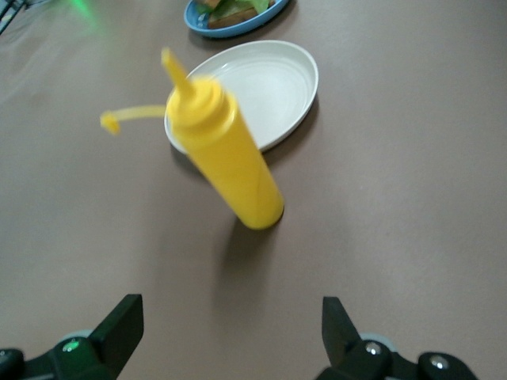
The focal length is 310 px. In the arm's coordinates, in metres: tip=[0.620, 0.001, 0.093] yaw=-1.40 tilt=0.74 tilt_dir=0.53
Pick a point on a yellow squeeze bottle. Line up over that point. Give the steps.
Yellow squeeze bottle: pixel (208, 126)
Spot straight below the gripper: (278, 327)
Offset right in the image ≈ 0.003 m
Offset up in the image ≈ 0.082 m
Image right, in the arm's axes = (cos(yaw), sin(yaw)) = (cos(-1.40), sin(-1.40)) = (0.170, -0.985)
Image up, in the arm's axes = (-sin(yaw), cos(yaw)) = (0.985, 0.170)
Move = offset right × image right + offset up × image up = 0.003 × (0.170, -0.985) + 0.082 × (0.985, 0.170) = (0.081, 0.011) m
Target = tip + move = (0.620, 0.001) + (0.081, 0.011) = (0.701, 0.012) m
Distance to move = √(0.081² + 0.011²) = 0.082 m
Already lined up (within 0.02 m)? 0.082 ≥ 0.02, so no
